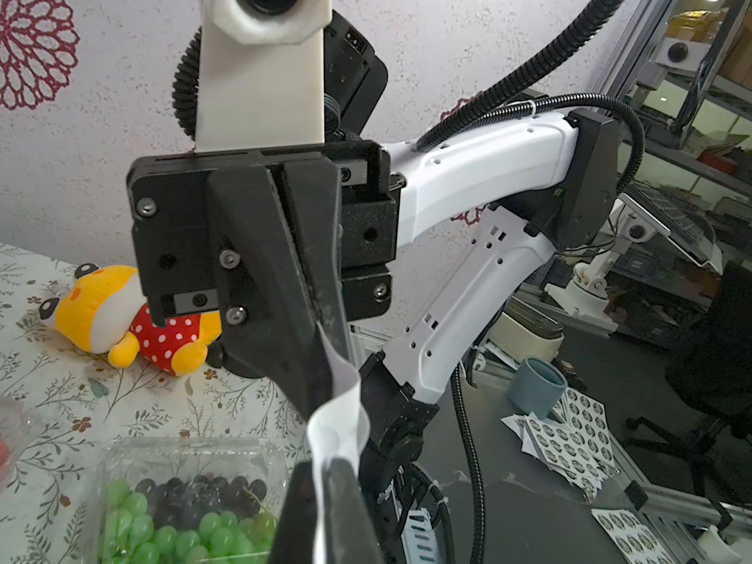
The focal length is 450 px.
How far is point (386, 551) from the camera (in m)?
0.067
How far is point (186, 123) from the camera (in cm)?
16.8
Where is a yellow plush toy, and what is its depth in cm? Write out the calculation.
Location: (100, 314)
Opposite edges: (71, 289), (204, 360)
Size in pixels = √((204 - 71)² + (360 - 289)²) = 151 px
Actual size ≈ 17.3 cm
Distance from the camera = focal length · actual size / size in pixels = 450 · 17.3 / 151 = 51.6 cm
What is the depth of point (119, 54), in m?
0.623
